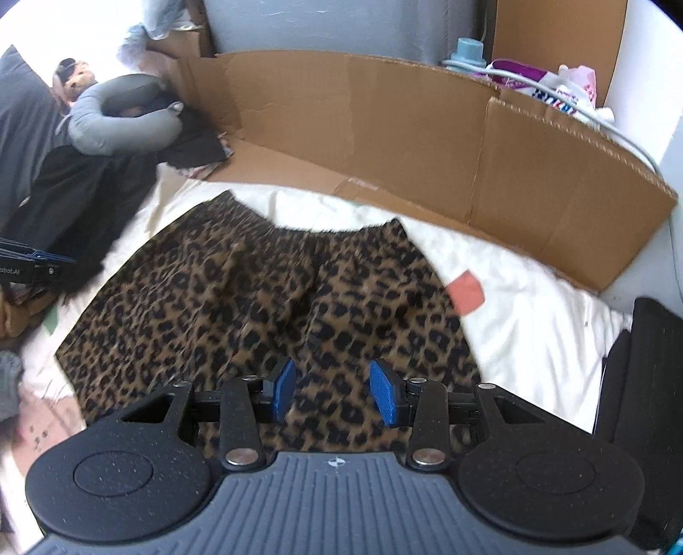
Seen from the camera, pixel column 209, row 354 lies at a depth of 32.3 cm.
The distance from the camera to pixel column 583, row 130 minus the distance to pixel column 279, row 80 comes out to -21.7 cm.
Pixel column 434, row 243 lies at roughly 41.1 cm from the camera.
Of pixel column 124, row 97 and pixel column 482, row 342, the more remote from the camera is pixel column 124, row 97.
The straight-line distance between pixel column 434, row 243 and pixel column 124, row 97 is 74.1 cm.
